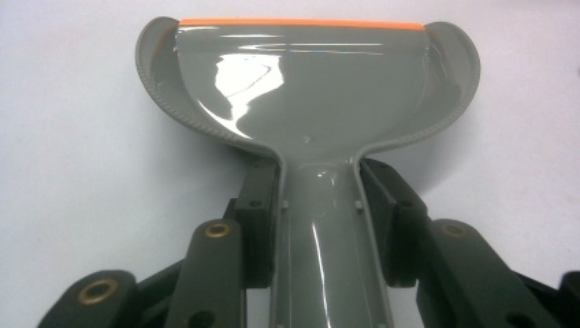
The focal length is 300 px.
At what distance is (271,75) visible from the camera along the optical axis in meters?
0.19

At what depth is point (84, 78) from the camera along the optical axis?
19.2cm

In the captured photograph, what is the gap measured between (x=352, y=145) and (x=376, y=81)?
0.06 m

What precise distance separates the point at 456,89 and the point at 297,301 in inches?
6.42

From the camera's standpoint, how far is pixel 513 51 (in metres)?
0.21

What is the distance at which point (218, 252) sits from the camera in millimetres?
63

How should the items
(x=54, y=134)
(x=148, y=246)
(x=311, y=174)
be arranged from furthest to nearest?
(x=54, y=134)
(x=148, y=246)
(x=311, y=174)

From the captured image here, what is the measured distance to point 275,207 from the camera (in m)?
0.09

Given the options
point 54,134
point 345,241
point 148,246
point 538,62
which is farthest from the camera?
point 538,62

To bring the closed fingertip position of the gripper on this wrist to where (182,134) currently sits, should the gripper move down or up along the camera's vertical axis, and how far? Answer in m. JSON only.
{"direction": "up", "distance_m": 0.024}

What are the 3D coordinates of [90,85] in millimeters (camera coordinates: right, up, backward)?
(-127, 50, -188)

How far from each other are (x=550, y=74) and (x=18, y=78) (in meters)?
0.35

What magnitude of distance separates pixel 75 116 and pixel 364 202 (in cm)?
17.6

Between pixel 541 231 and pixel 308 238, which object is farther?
pixel 541 231

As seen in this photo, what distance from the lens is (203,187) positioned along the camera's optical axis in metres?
0.15

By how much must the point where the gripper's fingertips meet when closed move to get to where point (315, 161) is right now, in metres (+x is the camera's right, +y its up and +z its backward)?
(0.001, 0.008, -0.008)

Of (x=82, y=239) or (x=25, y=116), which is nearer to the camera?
(x=82, y=239)

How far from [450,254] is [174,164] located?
135 mm

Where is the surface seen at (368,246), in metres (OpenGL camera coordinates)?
(0.022, -0.023, -0.084)

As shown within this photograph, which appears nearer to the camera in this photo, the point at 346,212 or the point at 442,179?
the point at 346,212

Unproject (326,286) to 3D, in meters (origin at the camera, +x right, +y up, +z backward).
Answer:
(0.010, -0.033, -0.080)

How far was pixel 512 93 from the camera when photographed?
18.4cm

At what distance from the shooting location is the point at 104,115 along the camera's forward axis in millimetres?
175

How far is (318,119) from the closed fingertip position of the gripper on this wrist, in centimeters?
6.3

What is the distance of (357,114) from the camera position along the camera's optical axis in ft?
0.56

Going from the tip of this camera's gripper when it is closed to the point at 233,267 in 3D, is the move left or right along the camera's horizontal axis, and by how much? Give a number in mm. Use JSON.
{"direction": "left", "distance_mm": 21}

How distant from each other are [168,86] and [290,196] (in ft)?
0.38
